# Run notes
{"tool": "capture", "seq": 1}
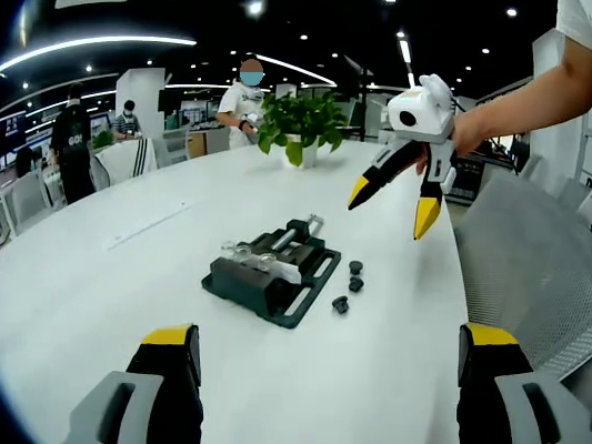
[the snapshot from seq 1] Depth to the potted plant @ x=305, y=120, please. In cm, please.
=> 77.2 centimetres
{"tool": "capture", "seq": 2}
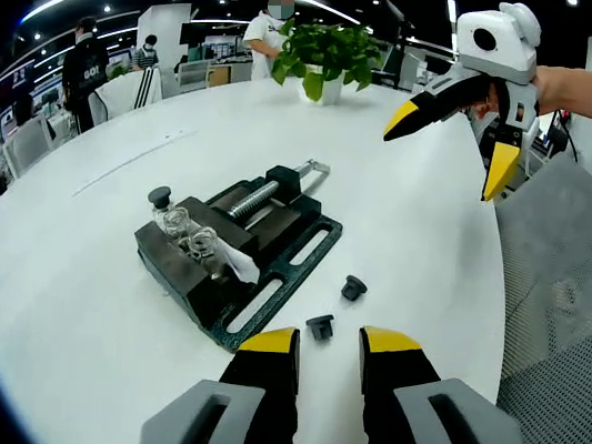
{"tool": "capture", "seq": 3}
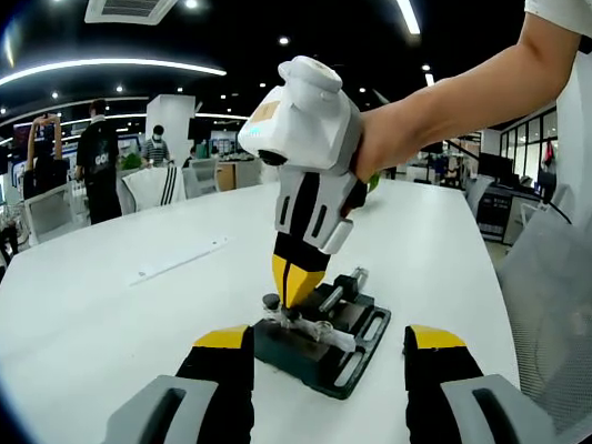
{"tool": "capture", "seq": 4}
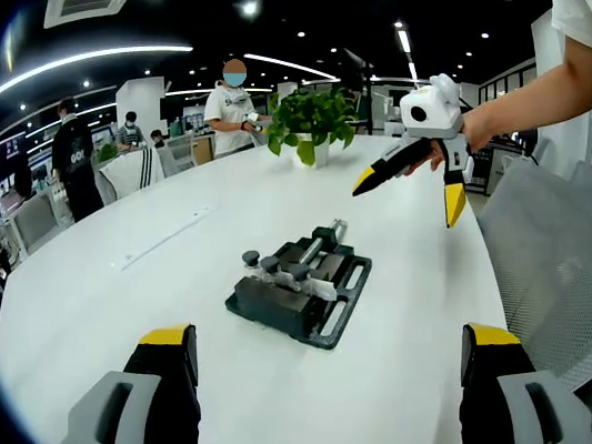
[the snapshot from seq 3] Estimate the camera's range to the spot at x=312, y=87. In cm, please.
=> 13.1 centimetres
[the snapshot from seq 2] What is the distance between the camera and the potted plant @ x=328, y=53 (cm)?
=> 55.1 centimetres
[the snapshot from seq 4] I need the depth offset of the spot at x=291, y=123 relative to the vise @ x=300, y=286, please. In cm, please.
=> 54.1 centimetres
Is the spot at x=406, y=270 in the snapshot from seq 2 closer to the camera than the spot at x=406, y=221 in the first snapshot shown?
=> yes
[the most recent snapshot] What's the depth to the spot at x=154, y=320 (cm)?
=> 24.2 centimetres
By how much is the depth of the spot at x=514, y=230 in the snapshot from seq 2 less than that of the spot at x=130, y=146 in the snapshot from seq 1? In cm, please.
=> 68.8 centimetres
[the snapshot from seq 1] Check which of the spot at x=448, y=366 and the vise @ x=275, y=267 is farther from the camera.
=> the vise @ x=275, y=267
